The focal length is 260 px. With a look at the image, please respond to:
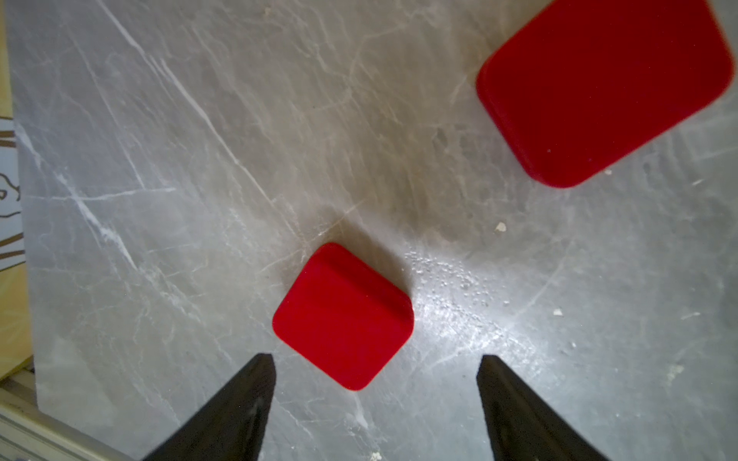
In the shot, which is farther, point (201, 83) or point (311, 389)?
point (311, 389)

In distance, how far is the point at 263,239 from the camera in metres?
0.144

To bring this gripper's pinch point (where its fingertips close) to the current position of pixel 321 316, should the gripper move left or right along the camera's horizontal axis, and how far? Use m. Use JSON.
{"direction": "left", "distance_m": 0.024}

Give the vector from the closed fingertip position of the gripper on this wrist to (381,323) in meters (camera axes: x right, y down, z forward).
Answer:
(0.005, -0.007, 0.024)

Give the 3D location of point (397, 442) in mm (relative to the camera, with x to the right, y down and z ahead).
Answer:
(17, 136, 170)

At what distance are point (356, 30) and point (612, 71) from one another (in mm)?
95

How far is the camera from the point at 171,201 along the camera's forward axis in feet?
0.485

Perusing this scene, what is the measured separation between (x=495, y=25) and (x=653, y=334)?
15.1 centimetres

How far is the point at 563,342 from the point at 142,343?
26.7cm

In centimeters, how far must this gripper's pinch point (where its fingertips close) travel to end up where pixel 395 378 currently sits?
7.4

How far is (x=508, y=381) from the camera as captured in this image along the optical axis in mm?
76

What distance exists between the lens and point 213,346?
171 mm

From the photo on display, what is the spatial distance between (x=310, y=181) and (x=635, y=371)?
0.186m

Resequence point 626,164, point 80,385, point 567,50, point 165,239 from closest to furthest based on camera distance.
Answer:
point 567,50, point 626,164, point 165,239, point 80,385

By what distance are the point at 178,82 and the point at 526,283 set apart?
0.650 ft

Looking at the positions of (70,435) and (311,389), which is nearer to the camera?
(311,389)

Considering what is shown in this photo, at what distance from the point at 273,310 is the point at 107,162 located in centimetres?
12.6

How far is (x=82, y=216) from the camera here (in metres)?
0.162

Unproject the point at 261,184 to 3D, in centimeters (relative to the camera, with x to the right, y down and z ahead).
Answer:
(-5.8, -1.9, 13.5)

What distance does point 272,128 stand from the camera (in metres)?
0.127

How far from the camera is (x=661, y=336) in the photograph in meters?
0.122

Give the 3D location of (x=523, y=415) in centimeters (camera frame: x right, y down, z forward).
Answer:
(3.9, 4.6, 6.6)

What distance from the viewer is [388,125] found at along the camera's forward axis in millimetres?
118

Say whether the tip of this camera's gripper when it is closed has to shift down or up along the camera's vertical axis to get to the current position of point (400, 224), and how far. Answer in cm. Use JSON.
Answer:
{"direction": "up", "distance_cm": 5.0}

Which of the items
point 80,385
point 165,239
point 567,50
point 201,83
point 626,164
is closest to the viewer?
point 567,50

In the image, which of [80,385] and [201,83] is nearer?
[201,83]

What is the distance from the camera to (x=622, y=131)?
8.7cm
